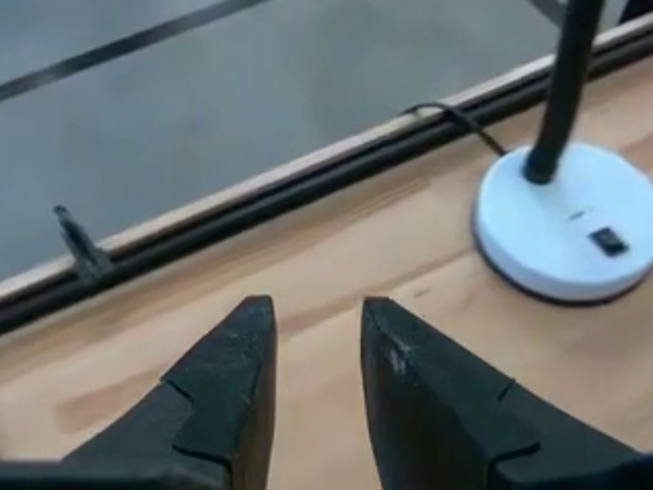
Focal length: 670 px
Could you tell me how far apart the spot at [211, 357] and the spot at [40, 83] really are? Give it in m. Approximately 2.037m.
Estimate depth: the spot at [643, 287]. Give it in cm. Approximately 48.6cm.
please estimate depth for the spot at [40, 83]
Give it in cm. Approximately 187.4cm.
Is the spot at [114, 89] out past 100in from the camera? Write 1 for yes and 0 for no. 0
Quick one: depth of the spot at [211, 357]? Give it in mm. Approximately 80mm.
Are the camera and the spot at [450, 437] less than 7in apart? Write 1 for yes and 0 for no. 1
